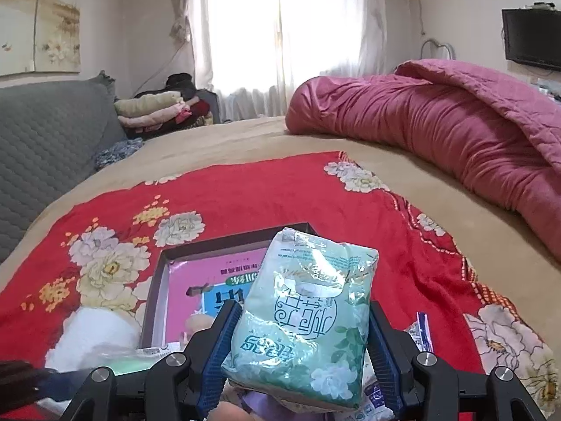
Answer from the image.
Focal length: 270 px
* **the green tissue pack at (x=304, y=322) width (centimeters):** 4.9
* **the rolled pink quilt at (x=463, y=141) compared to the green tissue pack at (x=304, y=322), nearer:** green tissue pack
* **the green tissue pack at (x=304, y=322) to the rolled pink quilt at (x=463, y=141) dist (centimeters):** 61.6
